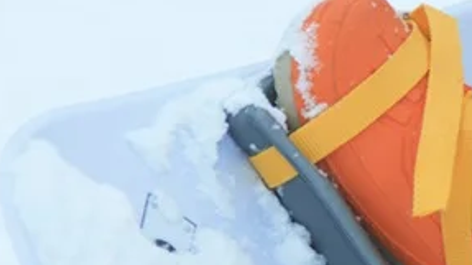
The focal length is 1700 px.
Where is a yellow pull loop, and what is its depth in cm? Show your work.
Position in the image: (438, 112)
Endpoints: (433, 213), (443, 12)
Size in pixels = sqrt((443 - 433)^2 + (213 - 12)^2) = 201 px
True size ≈ 12.2 cm
Distance = focal length * true size / size in pixels = 1700 * 12.2 / 201 = 103.2 cm
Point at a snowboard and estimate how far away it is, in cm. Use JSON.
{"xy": [229, 254], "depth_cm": 106.1}
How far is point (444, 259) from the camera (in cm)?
104.5
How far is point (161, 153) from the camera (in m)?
1.072
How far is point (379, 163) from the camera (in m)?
1.056
